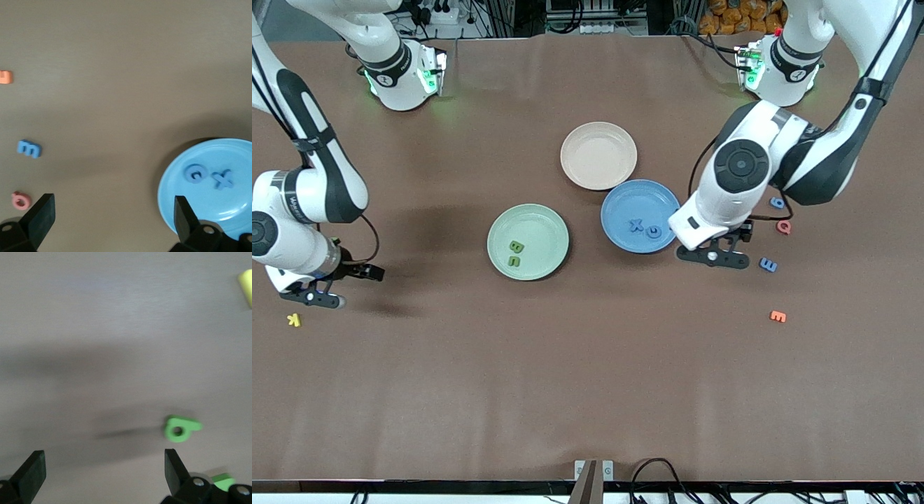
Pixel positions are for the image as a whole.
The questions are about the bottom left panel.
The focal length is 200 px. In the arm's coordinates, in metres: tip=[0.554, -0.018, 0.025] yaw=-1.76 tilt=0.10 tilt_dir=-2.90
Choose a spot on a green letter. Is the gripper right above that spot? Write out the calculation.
Green letter: at (180, 429)
Spot straight below the gripper: (105, 434)
Gap right in the image ≈ 0.073 m
Gap up in the image ≈ 0.003 m
Image right, in the arm's axes = (cos(yaw), sin(yaw)) = (cos(-1.76), sin(-1.76)) = (-0.188, -0.982)
Image up, in the arm's axes = (-sin(yaw), cos(yaw)) = (0.982, -0.188)
Move = gap right * image right + gap up * image up = 0.073 * (-0.188, -0.982) + 0.003 * (0.982, -0.188) = (-0.011, -0.072) m
Target = tip + move = (0.554, -0.018) + (-0.011, -0.072) = (0.543, -0.090) m
Length of the move = sqrt((-0.011)^2 + (-0.072)^2) = 0.073 m
Lined up (within 0.02 m)? 0.073 >= 0.02, so no
